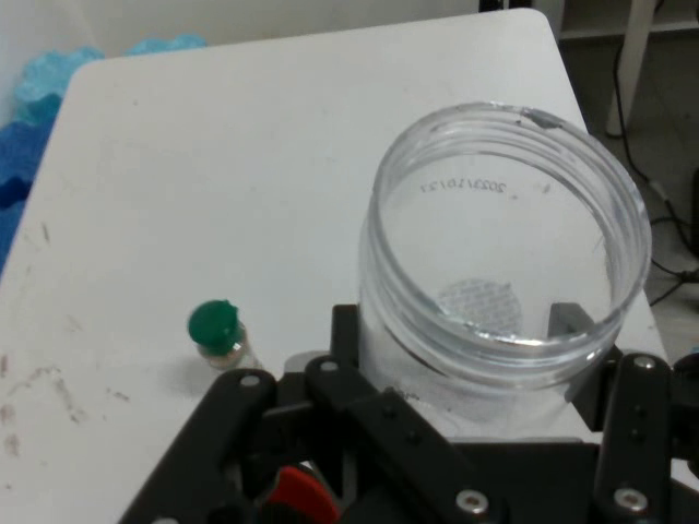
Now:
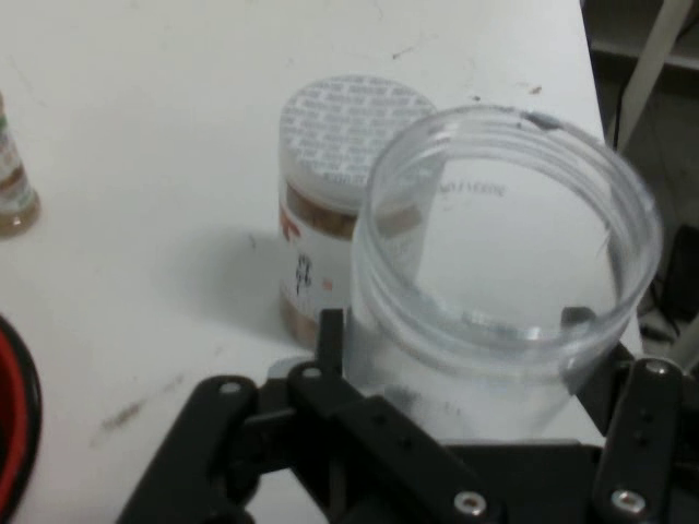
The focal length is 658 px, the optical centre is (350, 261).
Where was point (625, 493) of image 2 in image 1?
on the gripper
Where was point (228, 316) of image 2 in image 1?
hidden
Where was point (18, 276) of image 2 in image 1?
hidden
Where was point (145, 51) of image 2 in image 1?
[276, 228]
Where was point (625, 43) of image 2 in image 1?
[608, 24]
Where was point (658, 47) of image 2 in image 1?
[638, 30]
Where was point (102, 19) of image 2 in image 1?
[236, 208]
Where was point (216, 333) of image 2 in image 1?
hidden
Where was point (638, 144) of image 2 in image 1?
[640, 103]
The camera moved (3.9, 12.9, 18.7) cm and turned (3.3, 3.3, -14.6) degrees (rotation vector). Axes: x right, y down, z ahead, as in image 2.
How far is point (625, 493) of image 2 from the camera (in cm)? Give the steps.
Match in image 1: it moves with the camera, so can't triangulate
Depth by eye: about 9.7 cm
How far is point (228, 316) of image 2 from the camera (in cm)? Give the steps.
Match in image 1: hidden, so can't triangulate
Depth by eye: about 33.4 cm
